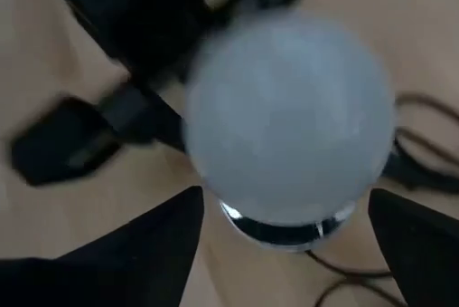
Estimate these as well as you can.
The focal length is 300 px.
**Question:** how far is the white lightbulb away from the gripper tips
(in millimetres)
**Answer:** 42 millimeters

